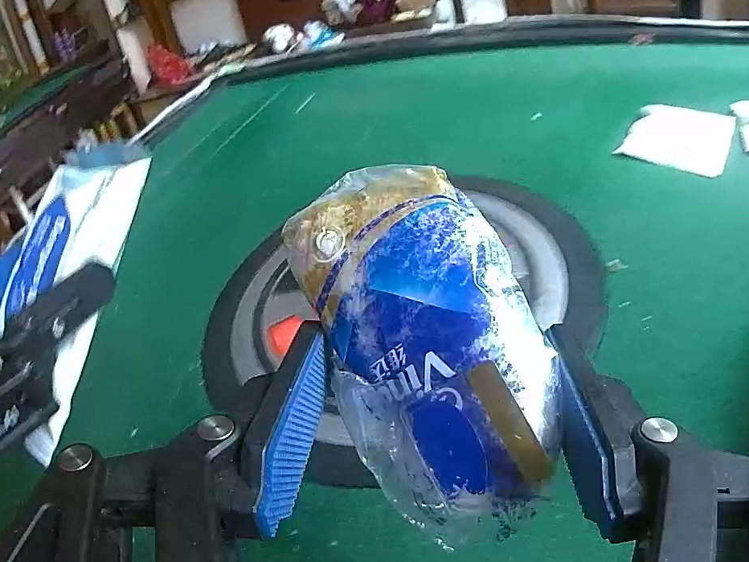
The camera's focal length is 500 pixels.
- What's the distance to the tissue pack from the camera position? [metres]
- About 0.101m.
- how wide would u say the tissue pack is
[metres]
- About 0.049m.
